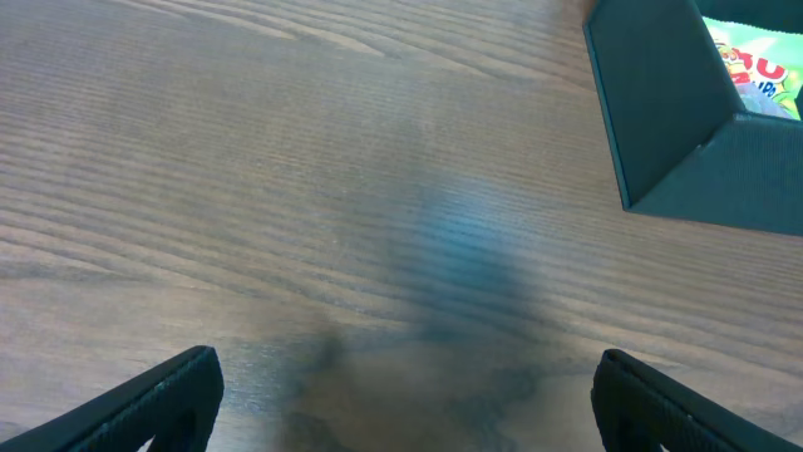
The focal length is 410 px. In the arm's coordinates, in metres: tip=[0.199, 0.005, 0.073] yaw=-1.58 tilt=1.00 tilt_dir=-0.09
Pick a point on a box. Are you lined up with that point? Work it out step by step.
Box: pixel (707, 156)
Where the gripper would land if it went straight down: (374, 413)
Error right in the picture ≈ 0.152 m
Error up in the picture ≈ 0.111 m
Picture right, in the arm's axes = (cos(yaw), sin(yaw)) = (cos(-1.58), sin(-1.58)) = (-0.009, -1.000)
Picture up, in the arm's axes = (-sin(yaw), cos(yaw)) = (1.000, -0.009)
Move = error right × picture right + error up × picture up = 0.152 × (-0.009, -1.000) + 0.111 × (1.000, -0.009) = (0.110, -0.153) m
Target = tip + move = (0.199, 0.005) + (0.110, -0.153) = (0.309, -0.148) m
Distance to move = √(0.110² + (-0.153)²) = 0.188 m
Lined up (within 0.02 m)? 0.188 ≥ 0.02, so no
